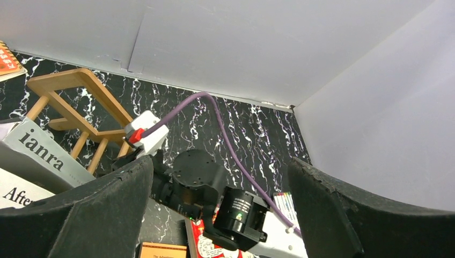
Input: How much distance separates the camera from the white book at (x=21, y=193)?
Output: About 265 millimeters
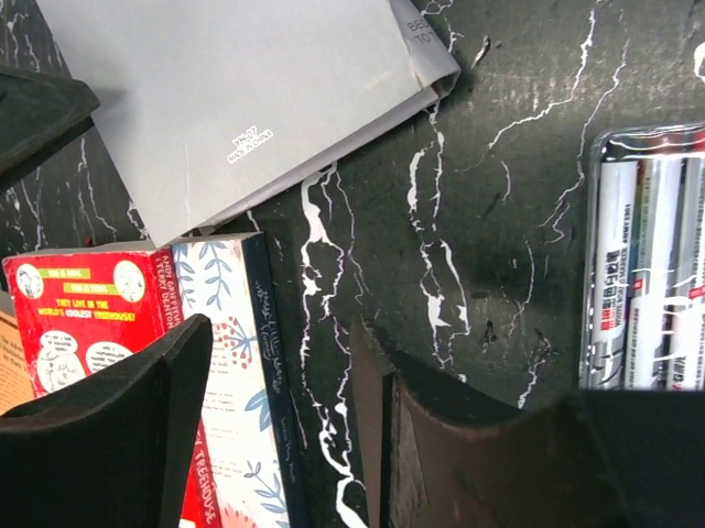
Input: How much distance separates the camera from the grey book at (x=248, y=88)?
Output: About 201 millimeters
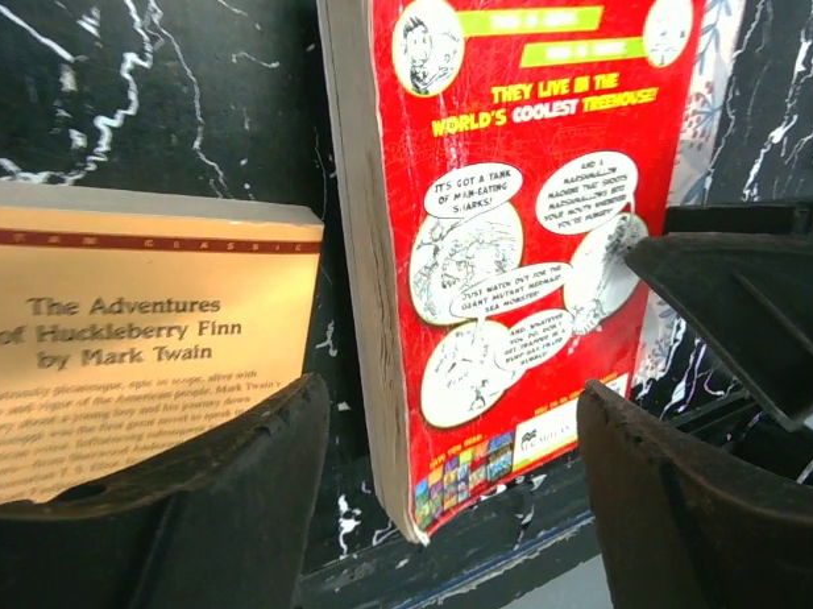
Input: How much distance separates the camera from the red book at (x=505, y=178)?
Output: About 176 millimeters
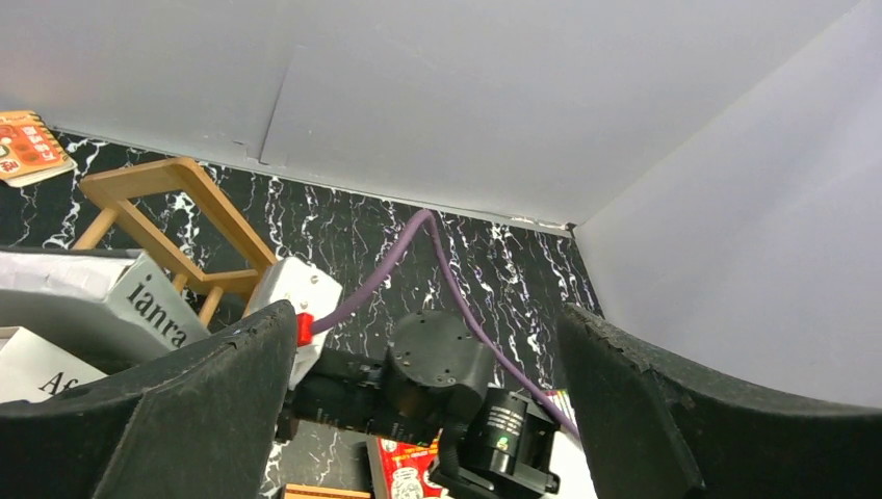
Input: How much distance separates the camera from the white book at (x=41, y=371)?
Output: About 266 millimeters
